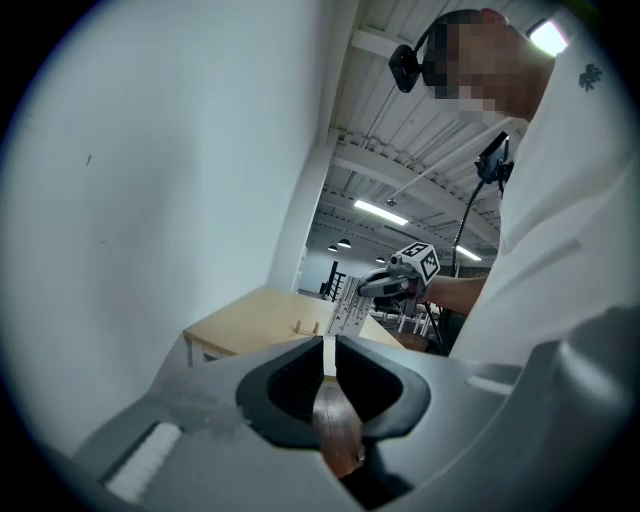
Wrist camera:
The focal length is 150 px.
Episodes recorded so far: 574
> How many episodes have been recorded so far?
So far, 574 episodes have been recorded.
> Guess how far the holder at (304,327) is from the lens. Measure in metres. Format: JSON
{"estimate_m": 0.69}
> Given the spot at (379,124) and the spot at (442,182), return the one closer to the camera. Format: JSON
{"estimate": "spot at (379,124)"}
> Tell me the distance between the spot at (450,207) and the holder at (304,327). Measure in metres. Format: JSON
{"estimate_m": 2.94}
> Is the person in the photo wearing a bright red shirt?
No, the person's shirt is white.
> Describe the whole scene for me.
A person in a pale top, with a device strapped to their head, stands beside a light wooden table in a room with an open white ceiling and bright strip lights. They are holding a gripper-like device over the table. In the foreground, the camera's own gripper has a brown wooden-looking piece between its dark jaws, and a plain pale wall fills the left side.
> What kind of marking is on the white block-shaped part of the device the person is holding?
It has black-and-white square patterns that look like printed tracking markers.
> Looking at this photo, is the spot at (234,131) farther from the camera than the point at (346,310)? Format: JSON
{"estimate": true}
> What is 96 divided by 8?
96 divided by 8 is 12.
